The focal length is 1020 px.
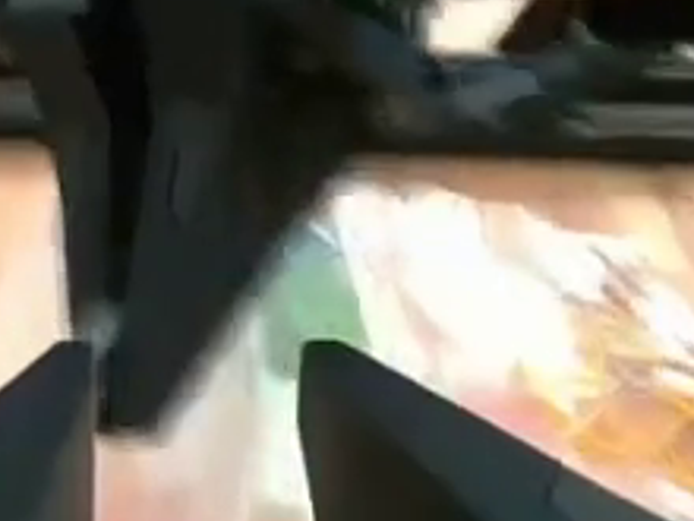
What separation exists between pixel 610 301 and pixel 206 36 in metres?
0.322

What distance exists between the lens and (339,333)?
391 millimetres

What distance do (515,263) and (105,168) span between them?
296mm

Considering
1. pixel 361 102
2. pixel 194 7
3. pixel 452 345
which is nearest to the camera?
pixel 194 7

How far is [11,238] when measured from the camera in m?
0.427

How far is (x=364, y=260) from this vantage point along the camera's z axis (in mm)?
417

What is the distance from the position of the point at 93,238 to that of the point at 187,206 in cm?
1.8

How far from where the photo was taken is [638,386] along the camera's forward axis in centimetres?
41.9

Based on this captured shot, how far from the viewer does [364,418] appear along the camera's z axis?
0.290 feet

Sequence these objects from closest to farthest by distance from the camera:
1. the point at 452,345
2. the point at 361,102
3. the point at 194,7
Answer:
the point at 194,7 → the point at 361,102 → the point at 452,345

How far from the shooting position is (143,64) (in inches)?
7.07

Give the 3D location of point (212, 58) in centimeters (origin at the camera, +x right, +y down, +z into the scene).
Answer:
(-2.1, -3.2, 16.1)

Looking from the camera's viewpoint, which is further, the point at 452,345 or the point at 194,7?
the point at 452,345

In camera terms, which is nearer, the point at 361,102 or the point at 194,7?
the point at 194,7

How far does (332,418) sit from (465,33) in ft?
1.792

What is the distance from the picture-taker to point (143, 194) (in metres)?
0.169

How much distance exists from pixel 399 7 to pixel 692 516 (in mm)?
264

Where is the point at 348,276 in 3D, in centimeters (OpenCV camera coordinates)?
(-0.1, 0.6, 40.9)

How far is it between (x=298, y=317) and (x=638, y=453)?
0.128m

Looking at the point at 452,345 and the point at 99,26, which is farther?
the point at 452,345

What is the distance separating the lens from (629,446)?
397 mm

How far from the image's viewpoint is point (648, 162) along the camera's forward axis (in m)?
0.550

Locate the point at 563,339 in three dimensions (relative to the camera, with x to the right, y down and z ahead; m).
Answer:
(0.080, 0.030, 0.426)
